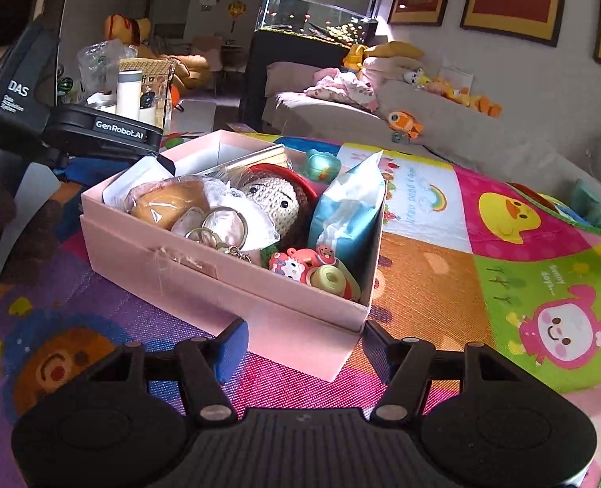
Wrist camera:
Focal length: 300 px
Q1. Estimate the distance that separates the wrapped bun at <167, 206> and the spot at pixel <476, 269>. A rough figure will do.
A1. It's about 32 centimetres.

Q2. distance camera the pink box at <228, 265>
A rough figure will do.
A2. I'd say 14 centimetres.

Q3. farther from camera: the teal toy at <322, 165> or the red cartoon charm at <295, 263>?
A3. I'd go with the teal toy.

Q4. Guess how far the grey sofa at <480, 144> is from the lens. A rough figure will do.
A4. About 102 centimetres from the camera.

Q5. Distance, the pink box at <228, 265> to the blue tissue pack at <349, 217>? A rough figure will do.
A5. About 10 centimetres apart.

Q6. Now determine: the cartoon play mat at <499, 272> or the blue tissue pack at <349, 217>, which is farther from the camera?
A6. Looks like the cartoon play mat.

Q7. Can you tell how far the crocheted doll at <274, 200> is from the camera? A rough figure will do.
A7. About 21 centimetres from the camera.

